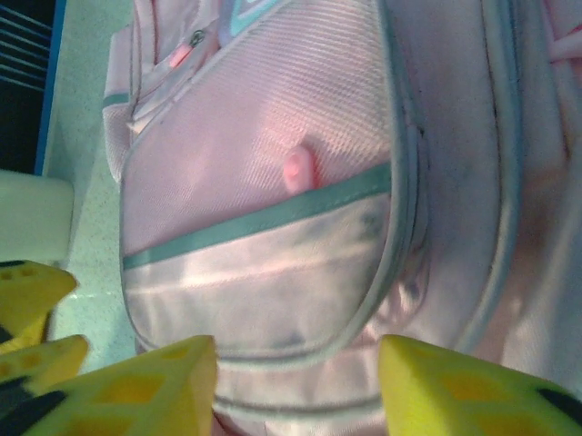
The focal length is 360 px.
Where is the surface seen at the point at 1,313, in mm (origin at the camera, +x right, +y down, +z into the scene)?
(-208, 66, 252)

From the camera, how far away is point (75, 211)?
503 mm

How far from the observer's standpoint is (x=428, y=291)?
133mm

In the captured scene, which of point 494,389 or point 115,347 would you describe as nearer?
point 494,389

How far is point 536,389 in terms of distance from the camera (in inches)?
2.47

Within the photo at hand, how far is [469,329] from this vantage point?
126 millimetres

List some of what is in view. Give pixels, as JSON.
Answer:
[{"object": "pocket", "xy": [264, 182]}]

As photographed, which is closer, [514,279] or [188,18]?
[514,279]

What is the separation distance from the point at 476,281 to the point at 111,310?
0.419 meters

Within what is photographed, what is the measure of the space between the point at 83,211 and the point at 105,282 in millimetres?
118

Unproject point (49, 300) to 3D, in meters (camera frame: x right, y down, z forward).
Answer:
(-0.182, 0.059, 0.264)

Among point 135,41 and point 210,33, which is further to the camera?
point 135,41

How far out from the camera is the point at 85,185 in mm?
491

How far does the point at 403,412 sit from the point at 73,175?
1.872 feet

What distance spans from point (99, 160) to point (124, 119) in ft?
0.624

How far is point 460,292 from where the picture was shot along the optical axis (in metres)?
0.128

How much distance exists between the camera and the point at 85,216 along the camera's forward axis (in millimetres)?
485

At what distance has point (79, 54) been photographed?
1.768 feet
